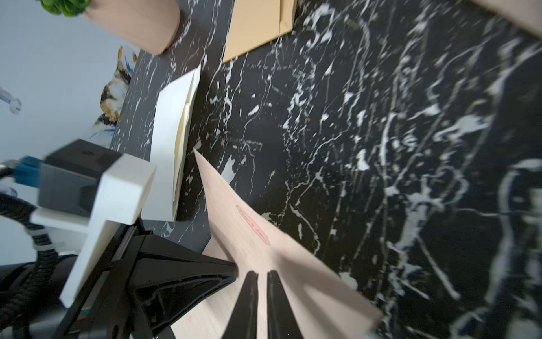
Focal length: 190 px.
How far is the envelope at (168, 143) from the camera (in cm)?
28.1
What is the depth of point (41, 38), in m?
0.423
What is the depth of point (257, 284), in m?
0.083
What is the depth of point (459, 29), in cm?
11.6
